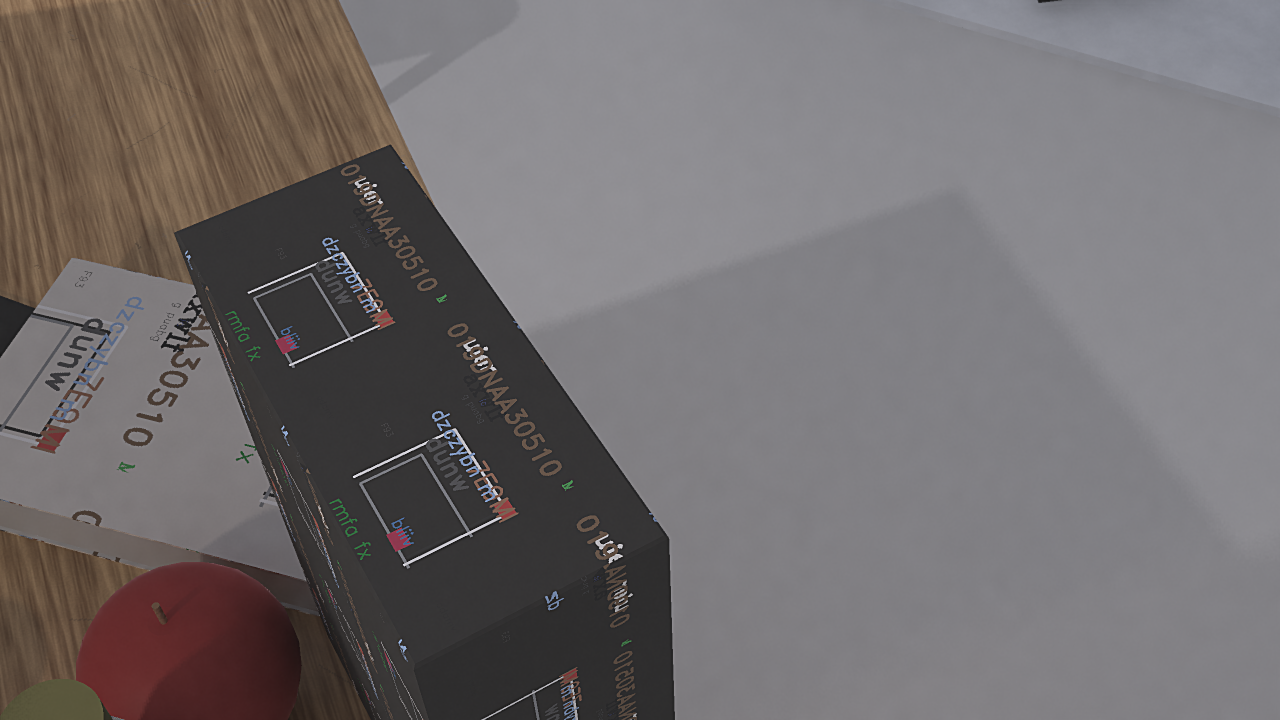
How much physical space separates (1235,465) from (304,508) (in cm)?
140.8

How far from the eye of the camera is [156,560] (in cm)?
60.9

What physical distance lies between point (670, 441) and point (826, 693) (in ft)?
1.08

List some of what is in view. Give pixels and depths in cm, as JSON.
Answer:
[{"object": "box", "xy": [431, 462], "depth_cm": 37.0}]

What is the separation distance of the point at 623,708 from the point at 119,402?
31.5 centimetres

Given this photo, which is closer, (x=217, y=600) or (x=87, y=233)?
(x=217, y=600)

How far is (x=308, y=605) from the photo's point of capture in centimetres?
59.8

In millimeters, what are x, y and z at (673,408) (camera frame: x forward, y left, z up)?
(1705, -36, -53)

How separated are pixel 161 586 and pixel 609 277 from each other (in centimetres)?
131.2

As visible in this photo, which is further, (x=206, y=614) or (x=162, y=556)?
(x=162, y=556)

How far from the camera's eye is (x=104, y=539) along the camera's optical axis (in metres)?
0.61

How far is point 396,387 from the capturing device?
0.38 meters

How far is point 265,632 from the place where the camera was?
532 mm

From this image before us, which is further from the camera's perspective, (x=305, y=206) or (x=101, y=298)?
(x=101, y=298)

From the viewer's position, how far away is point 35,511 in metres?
0.61

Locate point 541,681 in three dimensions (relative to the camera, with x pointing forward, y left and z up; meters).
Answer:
(0.371, 0.023, -0.076)

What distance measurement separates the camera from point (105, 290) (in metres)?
0.67

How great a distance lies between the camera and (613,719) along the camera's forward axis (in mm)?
407
